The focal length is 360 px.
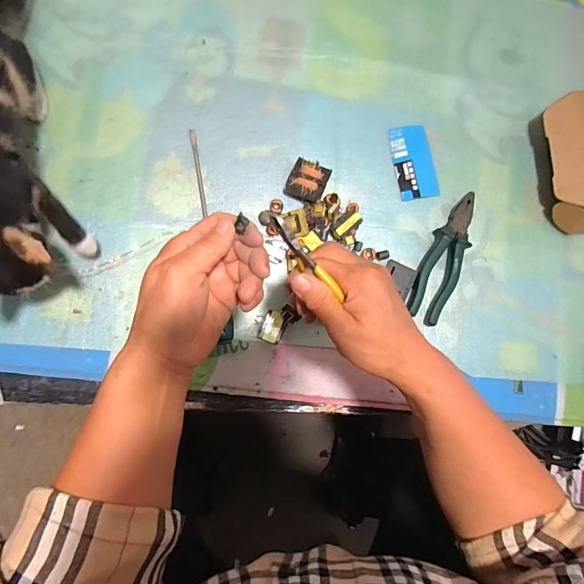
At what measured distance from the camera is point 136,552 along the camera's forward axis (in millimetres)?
239

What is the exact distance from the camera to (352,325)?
0.868ft

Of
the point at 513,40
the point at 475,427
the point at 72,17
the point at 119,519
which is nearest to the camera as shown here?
the point at 119,519

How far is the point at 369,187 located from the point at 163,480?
433 millimetres

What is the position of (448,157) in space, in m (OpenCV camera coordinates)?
(0.227, -0.196, 0.531)

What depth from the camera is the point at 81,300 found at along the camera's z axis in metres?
0.46

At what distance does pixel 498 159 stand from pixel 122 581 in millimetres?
644

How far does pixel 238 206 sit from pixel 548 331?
47.8cm

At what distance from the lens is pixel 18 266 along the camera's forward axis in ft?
1.13

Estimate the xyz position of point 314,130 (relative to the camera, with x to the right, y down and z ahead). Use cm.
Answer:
(3.2, -23.0, 52.0)

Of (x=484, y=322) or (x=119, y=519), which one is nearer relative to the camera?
(x=119, y=519)

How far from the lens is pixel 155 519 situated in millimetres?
253

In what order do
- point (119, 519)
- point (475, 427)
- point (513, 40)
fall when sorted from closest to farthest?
point (119, 519), point (475, 427), point (513, 40)

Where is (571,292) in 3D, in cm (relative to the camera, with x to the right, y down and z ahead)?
(41.4, 0.1, 54.0)

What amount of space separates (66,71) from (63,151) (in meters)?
0.11

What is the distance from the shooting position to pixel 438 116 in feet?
1.77

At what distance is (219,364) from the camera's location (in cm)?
47.8

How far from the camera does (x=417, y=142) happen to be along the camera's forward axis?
52.7 cm

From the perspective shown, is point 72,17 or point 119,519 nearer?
point 119,519

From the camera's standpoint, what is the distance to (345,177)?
1.694 feet

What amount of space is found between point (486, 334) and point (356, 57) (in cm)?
44.4

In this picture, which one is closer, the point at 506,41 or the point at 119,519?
the point at 119,519

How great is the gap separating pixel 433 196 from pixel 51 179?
20.35 inches
